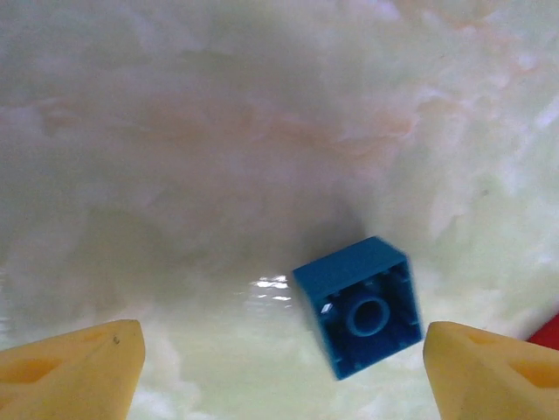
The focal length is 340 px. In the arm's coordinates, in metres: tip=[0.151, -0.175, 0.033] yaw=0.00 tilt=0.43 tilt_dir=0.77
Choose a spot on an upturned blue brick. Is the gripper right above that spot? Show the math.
Upturned blue brick: at (362, 306)
Where the gripper would land: (263, 284)
Gap right in the image ≈ 0.028 m
Gap up in the image ≈ -0.004 m
Image right, in the arm's axes = (cos(yaw), sin(yaw)) = (cos(0.00), sin(0.00)) = (1.000, 0.000)
Image up, in the arm's axes = (-sin(yaw), cos(yaw)) = (0.000, 1.000)
Move = gap right · image right + gap up · image up = 0.028 · (1.000, 0.000) + (-0.004) · (0.000, 1.000) = (0.028, -0.004) m
Goal = tip + move = (0.151, -0.175) + (0.028, -0.004) = (0.179, -0.179) m
Distance to move = √(0.028² + (-0.004)²) = 0.028 m
Lined up (within 0.02 m)? 0.028 ≥ 0.02, so no
